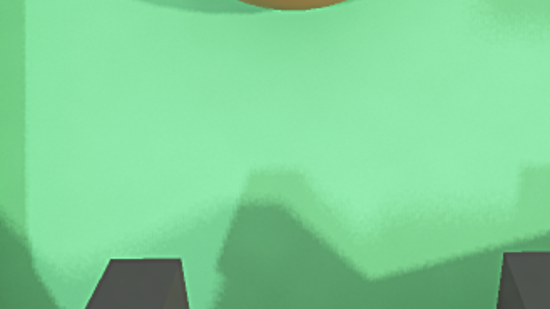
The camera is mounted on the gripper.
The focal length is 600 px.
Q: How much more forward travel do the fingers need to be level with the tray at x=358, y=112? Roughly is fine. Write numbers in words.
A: Seven centimetres
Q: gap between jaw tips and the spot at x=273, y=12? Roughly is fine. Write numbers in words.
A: Ten centimetres
